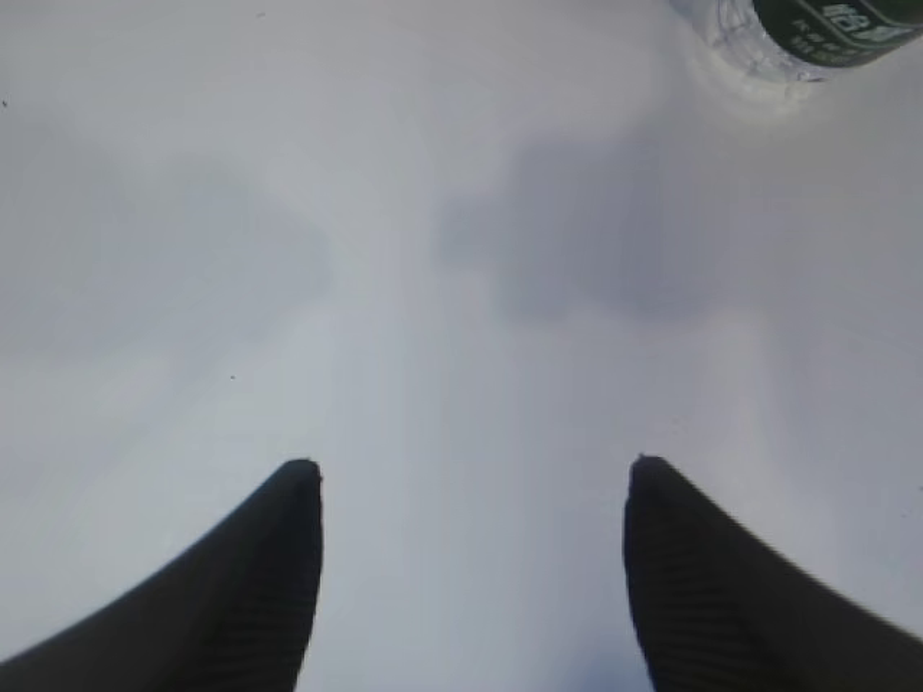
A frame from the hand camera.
(1) What movement along the gripper's own three axes takes its tips to the bottle? In centimeters, please. No need to be exact. Just the number. Use signs: + is right and up and forward.
Solution: 10, 8, 14
